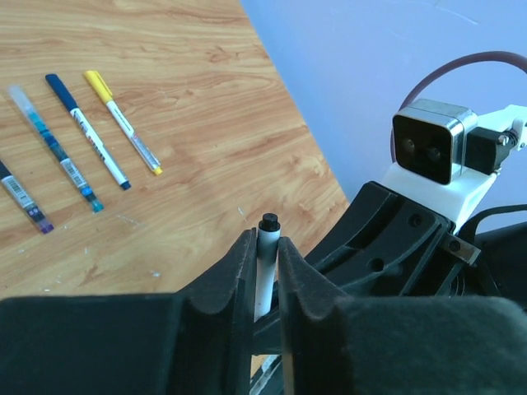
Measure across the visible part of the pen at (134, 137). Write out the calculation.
Physical span ≈ 14.1 cm
Opposite edges: (89, 71), (159, 174)
Span in pixels = √((159 − 89)² + (174 − 71)²) = 125 px
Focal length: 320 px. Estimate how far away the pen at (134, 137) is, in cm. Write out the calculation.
Distance from the camera = focal length × physical span / span in pixels = 320 × 14.1 / 125 = 36.1 cm
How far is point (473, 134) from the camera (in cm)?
17.3
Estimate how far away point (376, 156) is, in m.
0.689
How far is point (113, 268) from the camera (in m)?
0.321
